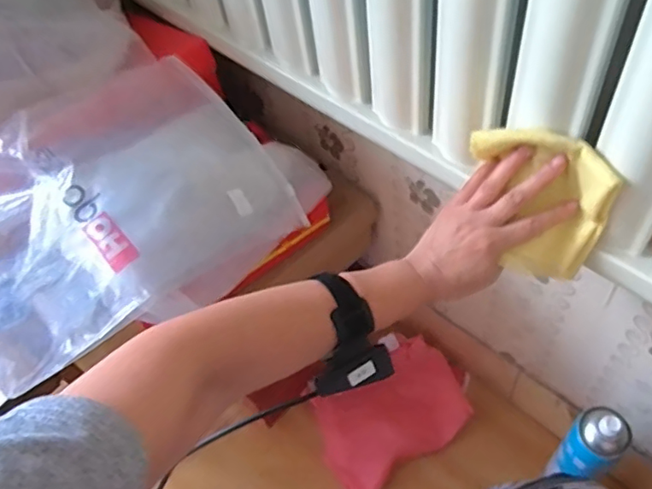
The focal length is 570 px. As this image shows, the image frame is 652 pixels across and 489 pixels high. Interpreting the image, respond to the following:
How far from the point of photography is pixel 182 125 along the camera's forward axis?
73.5 cm

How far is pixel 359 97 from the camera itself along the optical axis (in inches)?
25.44

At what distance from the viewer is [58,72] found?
729 millimetres

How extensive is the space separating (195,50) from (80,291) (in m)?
0.39

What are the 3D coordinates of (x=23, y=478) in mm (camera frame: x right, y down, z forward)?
(-126, 99, 254)

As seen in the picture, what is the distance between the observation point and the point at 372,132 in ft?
2.41

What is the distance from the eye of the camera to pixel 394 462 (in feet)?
2.92

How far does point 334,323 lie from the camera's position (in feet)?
1.49

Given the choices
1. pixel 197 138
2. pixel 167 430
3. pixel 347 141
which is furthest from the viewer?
pixel 347 141

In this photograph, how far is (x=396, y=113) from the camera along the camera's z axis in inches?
23.73

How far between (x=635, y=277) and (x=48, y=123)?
0.64 meters

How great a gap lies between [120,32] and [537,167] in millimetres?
575

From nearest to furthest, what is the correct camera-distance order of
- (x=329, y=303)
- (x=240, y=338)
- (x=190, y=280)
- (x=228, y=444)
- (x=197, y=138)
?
(x=240, y=338) < (x=329, y=303) < (x=190, y=280) < (x=197, y=138) < (x=228, y=444)

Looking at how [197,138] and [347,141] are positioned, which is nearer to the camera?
[197,138]

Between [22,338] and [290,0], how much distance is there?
0.44 m

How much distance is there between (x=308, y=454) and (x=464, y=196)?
60.4 centimetres

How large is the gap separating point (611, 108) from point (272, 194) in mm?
397

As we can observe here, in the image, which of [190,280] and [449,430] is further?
[449,430]

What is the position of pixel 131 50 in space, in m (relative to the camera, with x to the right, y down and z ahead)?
(-0.245, -0.248, 0.780)

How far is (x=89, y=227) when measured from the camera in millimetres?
628

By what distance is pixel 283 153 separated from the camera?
0.75 meters

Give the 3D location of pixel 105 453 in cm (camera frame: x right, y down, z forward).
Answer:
(-10.6, 10.2, 28.9)

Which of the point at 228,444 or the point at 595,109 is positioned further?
the point at 228,444
